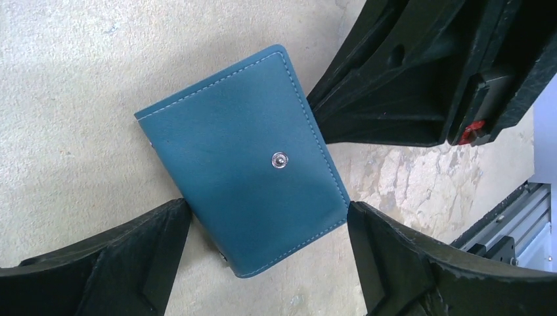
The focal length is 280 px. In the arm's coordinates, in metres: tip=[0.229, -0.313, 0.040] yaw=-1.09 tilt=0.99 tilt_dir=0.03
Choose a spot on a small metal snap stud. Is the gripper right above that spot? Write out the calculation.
Small metal snap stud: pixel (279, 160)
Going straight down, the gripper lands at: (267, 206)
Offset right in the image ≈ 0.001 m
Offset up in the image ≈ 0.023 m
Image right, in the arm's axes = (cos(yaw), sin(yaw)) = (cos(-1.09), sin(-1.09)) = (0.462, -0.887)
Image up, in the arm's axes = (-sin(yaw), cos(yaw)) = (0.887, 0.462)
Move = offset right × image right + offset up × image up = 0.001 × (0.462, -0.887) + 0.023 × (0.887, 0.462) = (0.021, 0.010) m
Goal = tip + move = (0.229, -0.313) + (0.021, 0.010) = (0.250, -0.303) m
Length of the move = √(0.021² + 0.010²) = 0.023 m
Lined up (within 0.02 m)? 0.023 ≥ 0.02, so no
